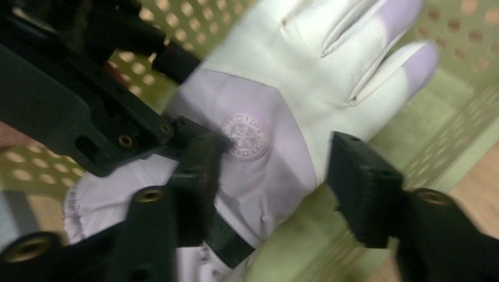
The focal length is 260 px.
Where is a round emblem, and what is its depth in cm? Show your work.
Position in the image: (243, 128)
Endpoints: (238, 114), (254, 159)
Apparent size = √((254 − 238)² + (159 − 114)²) = 48 px
Physical size ≈ 2.5 cm
Distance from the camera = focal length × physical size ÷ apparent size = 260 × 2.5 ÷ 48 = 13.5 cm
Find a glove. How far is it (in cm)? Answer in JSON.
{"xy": [298, 80], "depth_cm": 13.2}
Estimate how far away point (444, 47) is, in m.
0.191
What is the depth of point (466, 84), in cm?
19.3
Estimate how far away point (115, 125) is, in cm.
9.8
